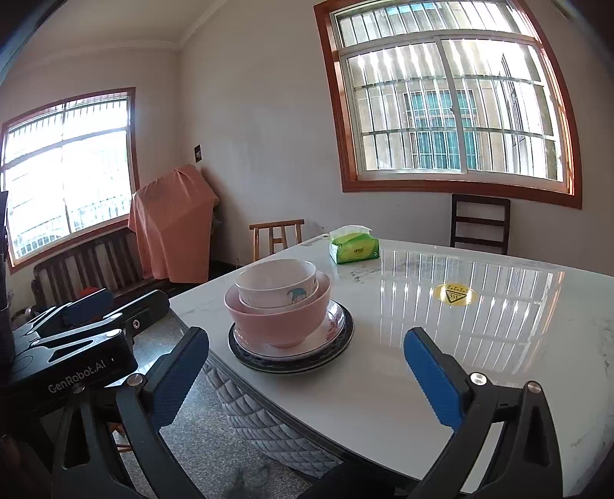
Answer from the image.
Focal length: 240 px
The spot at pixel <122, 243> lies at roughly 208.1 cm from the camera.
In this photo, of the spot at pixel <193, 217> and the spot at pixel <426, 402>, the more distant one is the spot at pixel <193, 217>.
The distance between the lens and the spot at pixel <274, 435> is 44.4 cm.
